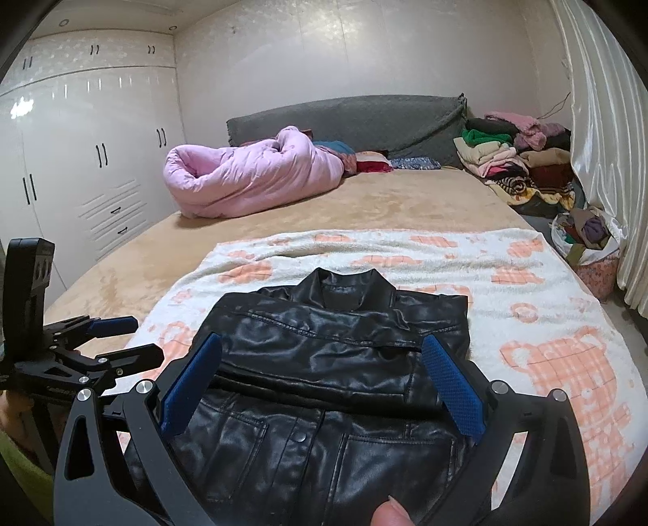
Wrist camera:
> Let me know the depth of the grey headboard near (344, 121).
1.803m, roughly.
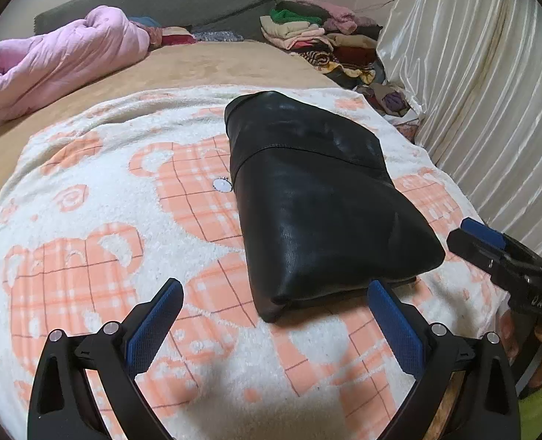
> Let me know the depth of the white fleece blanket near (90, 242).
0.209m, roughly.
